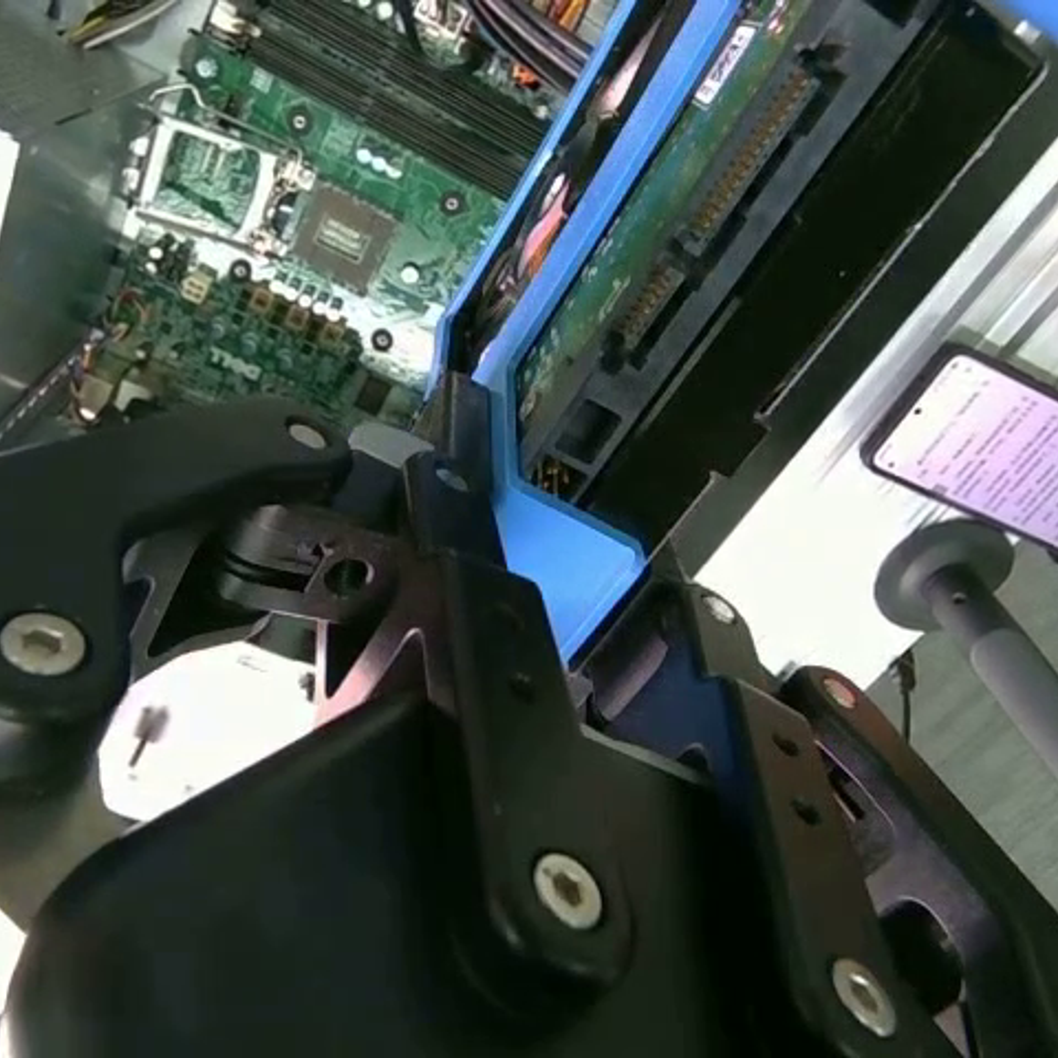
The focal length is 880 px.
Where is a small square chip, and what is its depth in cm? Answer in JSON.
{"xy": [342, 241], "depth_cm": 40.7}
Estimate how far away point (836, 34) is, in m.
0.100
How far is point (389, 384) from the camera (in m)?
0.446
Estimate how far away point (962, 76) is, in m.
0.100
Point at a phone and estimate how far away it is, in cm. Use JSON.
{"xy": [984, 439], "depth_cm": 46.9}
